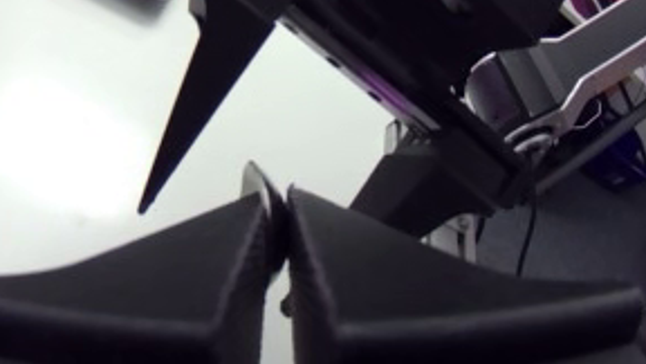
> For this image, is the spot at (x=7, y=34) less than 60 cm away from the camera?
yep
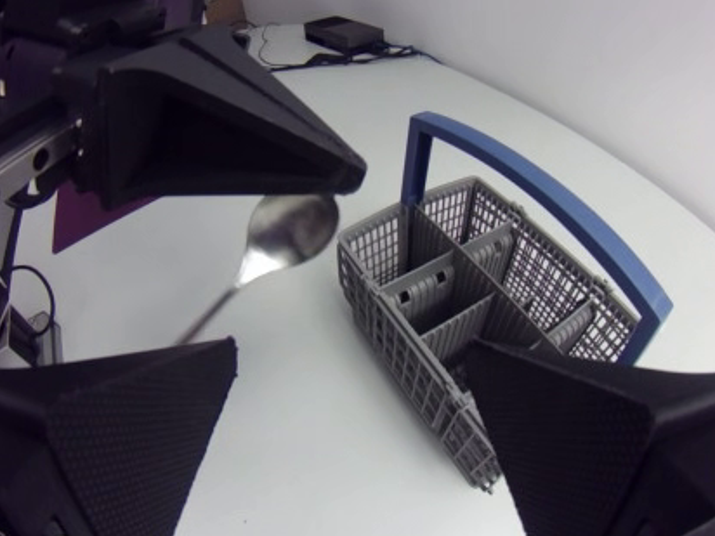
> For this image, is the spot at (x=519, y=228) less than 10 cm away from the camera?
nope
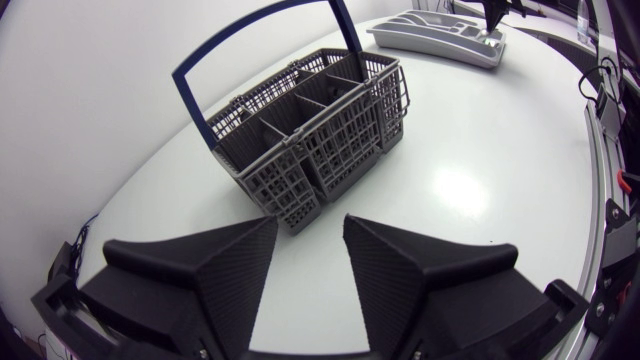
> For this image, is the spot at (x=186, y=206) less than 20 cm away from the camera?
nope
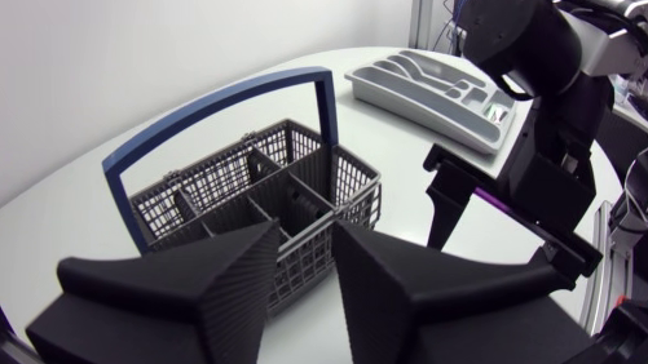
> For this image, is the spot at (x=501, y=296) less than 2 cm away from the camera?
nope
